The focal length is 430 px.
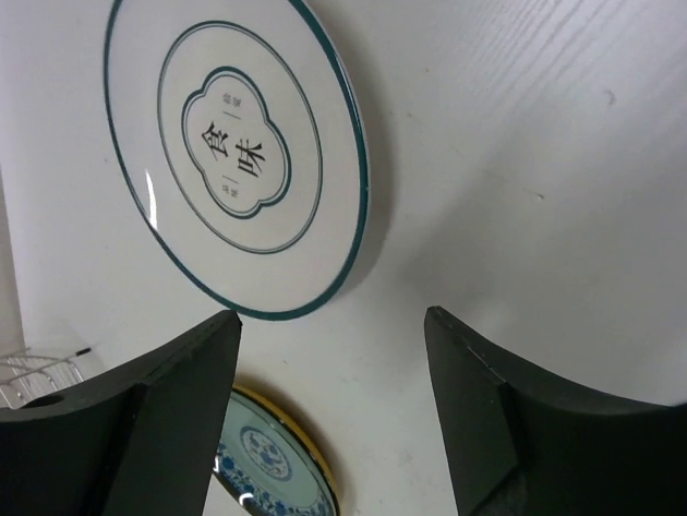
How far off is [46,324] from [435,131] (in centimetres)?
57.1

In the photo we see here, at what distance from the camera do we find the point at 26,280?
1.682 feet

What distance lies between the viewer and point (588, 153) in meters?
0.14

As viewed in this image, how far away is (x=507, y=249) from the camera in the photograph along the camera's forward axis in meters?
0.17

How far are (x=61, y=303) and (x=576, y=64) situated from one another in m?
0.53

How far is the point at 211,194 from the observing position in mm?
254

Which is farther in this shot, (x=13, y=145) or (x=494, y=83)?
(x=13, y=145)

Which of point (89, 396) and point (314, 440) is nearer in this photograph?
point (89, 396)

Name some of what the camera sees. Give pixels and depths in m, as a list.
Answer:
- small teal plate (269, 466): 0.341 m
- white plate (237, 159): 0.229 m
- table (519, 159): 0.152 m

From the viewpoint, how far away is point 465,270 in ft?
0.60

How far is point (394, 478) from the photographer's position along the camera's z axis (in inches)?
10.66

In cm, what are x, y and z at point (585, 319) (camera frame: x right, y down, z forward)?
(9.2, 2.3, 16.2)

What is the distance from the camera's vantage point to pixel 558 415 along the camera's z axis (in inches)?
2.21

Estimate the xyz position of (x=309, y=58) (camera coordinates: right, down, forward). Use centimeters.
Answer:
(-1.4, -8.4, 18.1)

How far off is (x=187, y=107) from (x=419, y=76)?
13.7 centimetres

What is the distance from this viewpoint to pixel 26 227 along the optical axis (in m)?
0.44

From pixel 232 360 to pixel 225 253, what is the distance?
14.1 centimetres

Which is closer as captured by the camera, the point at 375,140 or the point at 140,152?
the point at 375,140
